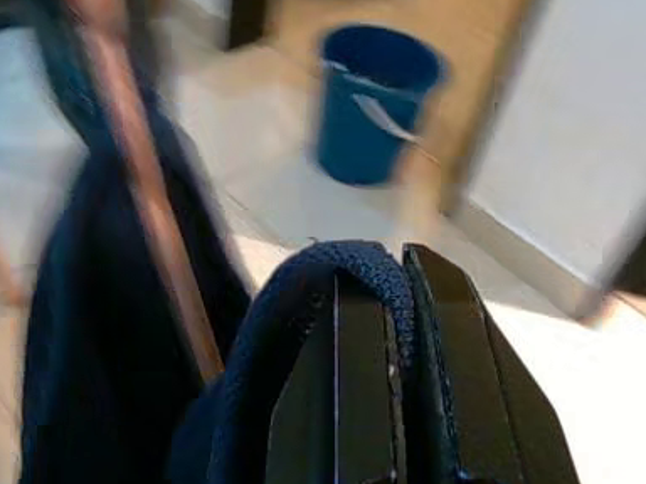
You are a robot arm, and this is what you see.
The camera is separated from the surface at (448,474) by 7.1 centimetres.
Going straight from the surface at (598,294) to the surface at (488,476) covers 119.3 centimetres.
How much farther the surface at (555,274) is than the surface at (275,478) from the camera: 114.0 centimetres.
